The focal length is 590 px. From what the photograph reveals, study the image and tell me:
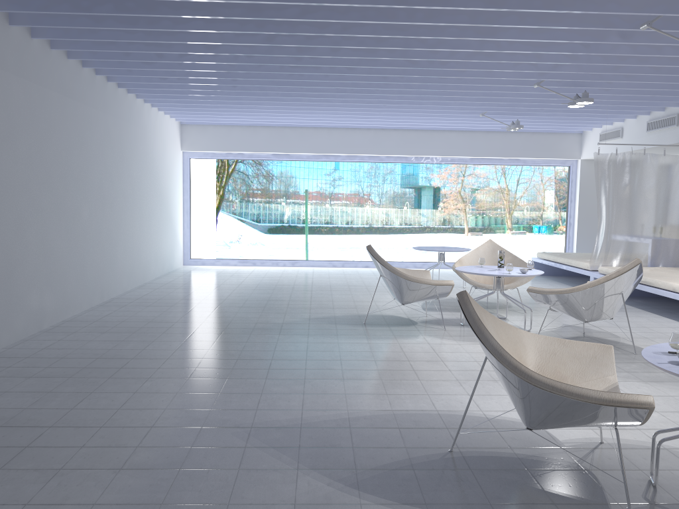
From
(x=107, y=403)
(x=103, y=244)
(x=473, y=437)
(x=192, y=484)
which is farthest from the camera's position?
(x=103, y=244)

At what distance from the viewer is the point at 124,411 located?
3181 mm

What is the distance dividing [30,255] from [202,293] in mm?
2617

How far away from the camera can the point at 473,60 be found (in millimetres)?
5329

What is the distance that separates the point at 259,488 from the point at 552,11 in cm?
350

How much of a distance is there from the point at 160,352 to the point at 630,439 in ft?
10.4

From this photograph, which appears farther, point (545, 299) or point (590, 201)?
point (590, 201)

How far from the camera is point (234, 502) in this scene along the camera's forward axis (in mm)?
2233

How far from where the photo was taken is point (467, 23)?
14.0ft

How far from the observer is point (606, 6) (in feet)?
13.0

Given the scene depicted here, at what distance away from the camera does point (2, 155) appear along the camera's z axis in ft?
14.5

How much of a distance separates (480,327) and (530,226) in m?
10.4

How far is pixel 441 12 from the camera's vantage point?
4.26 m

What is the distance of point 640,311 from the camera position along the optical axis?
260 inches

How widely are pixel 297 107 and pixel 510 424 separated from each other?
247 inches

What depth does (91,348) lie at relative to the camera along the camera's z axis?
4.51 metres

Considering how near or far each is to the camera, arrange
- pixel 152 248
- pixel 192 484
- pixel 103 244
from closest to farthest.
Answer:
pixel 192 484, pixel 103 244, pixel 152 248

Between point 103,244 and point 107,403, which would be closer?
point 107,403

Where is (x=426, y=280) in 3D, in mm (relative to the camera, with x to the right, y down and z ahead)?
(776, 233, 5235)

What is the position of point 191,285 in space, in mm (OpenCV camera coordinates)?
(-2005, 419, 7992)

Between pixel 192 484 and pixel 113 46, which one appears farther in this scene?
pixel 113 46

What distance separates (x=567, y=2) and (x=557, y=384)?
9.43 ft

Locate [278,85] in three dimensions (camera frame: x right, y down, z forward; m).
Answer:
(-0.69, -1.92, 6.65)
